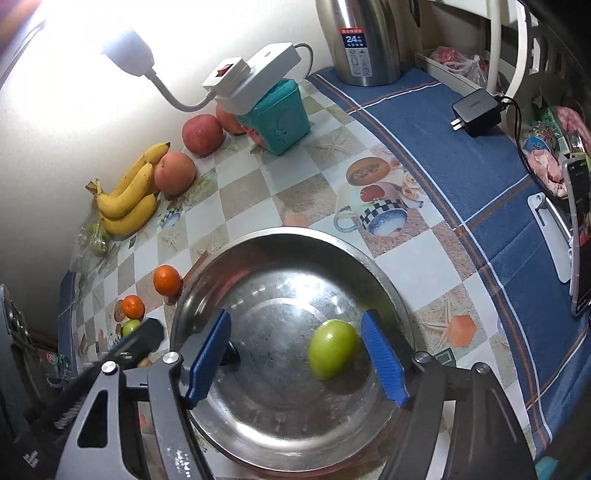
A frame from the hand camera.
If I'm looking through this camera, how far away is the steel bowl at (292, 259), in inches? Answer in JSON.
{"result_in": 9}
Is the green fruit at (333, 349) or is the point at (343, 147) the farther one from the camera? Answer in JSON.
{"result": "point at (343, 147)"}
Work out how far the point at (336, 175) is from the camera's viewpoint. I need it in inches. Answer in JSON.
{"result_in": 10}
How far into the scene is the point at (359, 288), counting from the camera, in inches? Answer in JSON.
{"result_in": 7}
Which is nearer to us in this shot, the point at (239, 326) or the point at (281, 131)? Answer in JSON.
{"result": "point at (239, 326)"}
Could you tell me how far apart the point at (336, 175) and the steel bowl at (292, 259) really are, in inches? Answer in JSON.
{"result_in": 4}
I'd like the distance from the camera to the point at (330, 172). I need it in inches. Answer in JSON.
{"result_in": 10}
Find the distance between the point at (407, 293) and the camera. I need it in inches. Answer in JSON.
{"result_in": 7}
